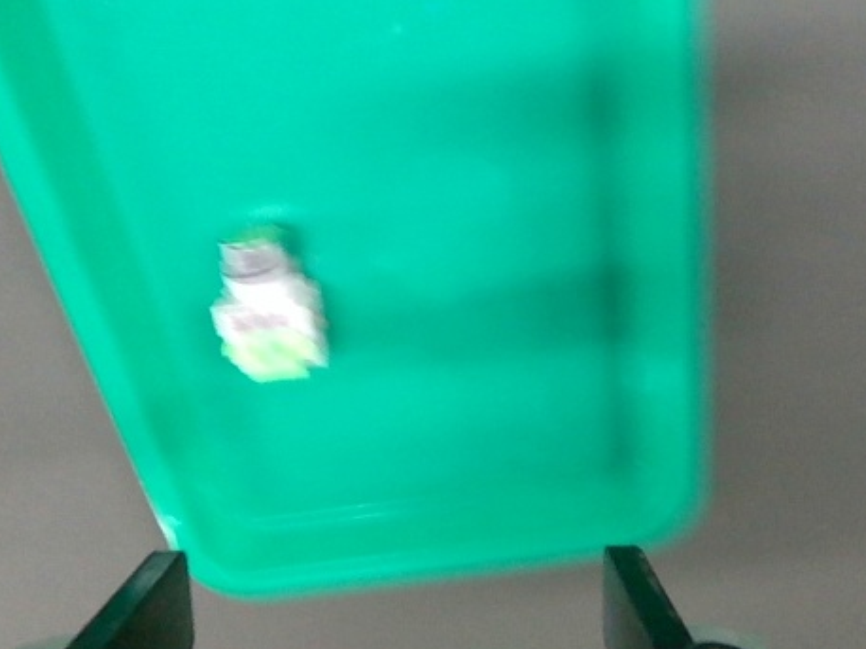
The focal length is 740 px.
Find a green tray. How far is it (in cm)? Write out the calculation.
Pixel: (422, 67)
Edge pixels: (31, 229), (704, 220)
Size in pixels = √((704 - 31)² + (229 - 220)²) = 673 px
Physical size ≈ 26.9 cm
Depth = focal length · physical size / size in pixels = 740 · 26.9 / 673 = 29.6 cm
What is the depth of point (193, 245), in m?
0.326
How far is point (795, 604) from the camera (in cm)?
43.0
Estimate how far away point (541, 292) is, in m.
0.336
